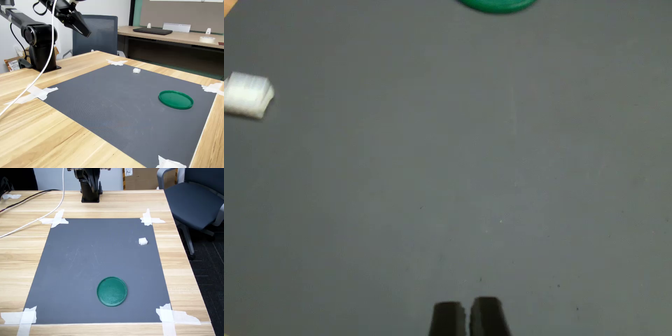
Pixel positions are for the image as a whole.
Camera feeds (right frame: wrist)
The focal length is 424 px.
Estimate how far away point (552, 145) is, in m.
0.304
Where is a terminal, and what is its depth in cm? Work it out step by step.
Location: (247, 94)
Edge pixels: (243, 115), (251, 75)
Span in the image = sqrt((251 - 243)^2 + (115 - 75)^2) = 41 px
Real span: about 2.7 cm
Distance = focal length * real span / span in the image = 424 * 2.7 / 41 = 27.9 cm
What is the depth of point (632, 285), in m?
0.275
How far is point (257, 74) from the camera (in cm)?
29.4
